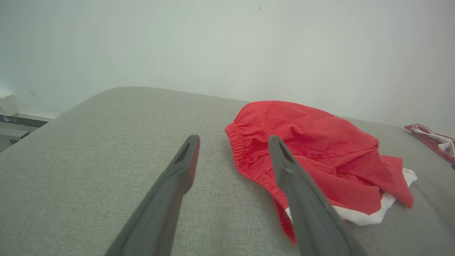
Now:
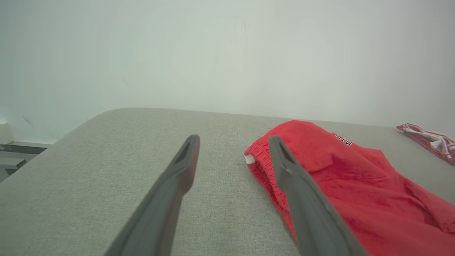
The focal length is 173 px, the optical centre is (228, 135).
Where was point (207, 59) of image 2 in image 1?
[217, 42]
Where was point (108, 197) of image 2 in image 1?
[112, 170]
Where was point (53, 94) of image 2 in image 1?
[59, 68]
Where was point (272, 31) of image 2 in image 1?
[287, 17]
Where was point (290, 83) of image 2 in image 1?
[301, 73]
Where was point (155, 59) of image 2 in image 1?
[164, 38]
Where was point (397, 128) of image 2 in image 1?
[405, 128]
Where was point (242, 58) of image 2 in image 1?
[254, 44]
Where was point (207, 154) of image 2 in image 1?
[214, 137]
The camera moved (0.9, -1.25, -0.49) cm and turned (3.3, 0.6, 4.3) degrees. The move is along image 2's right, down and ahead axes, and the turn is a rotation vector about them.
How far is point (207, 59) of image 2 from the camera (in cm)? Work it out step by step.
In image 1: (217, 42)
Lens distortion: small
Corrected for the turn = (217, 42) rotated by (-3.3, -0.6, -4.3) degrees = (209, 55)
Parallax in y = 55 - 59 = -4 px, too small to triangulate
Depth by eye ≈ 60.2 cm
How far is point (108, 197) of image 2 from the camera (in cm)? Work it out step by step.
In image 1: (112, 170)
Lens distortion: small
Corrected for the turn = (112, 170) rotated by (-3.3, -0.6, -4.3) degrees = (111, 190)
Parallax in y = 190 - 197 = -7 px, too small to triangulate
Depth by eye ≈ 22.3 cm
